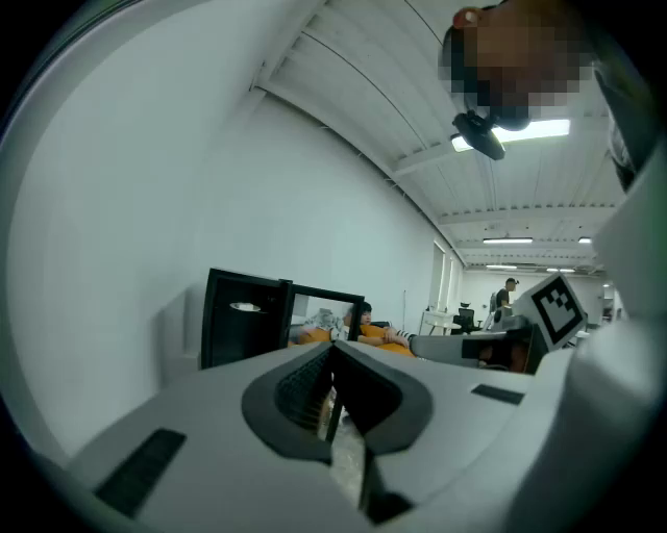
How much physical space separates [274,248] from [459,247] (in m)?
3.836

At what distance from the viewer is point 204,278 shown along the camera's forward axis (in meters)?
0.924

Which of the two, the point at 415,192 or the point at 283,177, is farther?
the point at 415,192

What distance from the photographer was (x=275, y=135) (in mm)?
1153

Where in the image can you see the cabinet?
(245, 332)

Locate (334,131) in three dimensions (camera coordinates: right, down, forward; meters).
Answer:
(0.009, -1.507, 1.457)

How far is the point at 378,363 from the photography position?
0.067 meters

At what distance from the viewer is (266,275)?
1.158 meters

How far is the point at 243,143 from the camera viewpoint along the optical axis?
3.323 ft

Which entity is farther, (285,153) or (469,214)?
(469,214)

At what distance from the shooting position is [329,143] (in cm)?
143.5

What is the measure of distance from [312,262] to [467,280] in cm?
410.7

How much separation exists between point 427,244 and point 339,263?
5.701 ft

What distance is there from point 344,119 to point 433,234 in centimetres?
220.7

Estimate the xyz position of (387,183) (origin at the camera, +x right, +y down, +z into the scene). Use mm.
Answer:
(699, -1059, 1848)

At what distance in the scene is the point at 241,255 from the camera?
3.486 ft

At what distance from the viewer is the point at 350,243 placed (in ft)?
5.091

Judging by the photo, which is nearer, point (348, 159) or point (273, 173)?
point (273, 173)
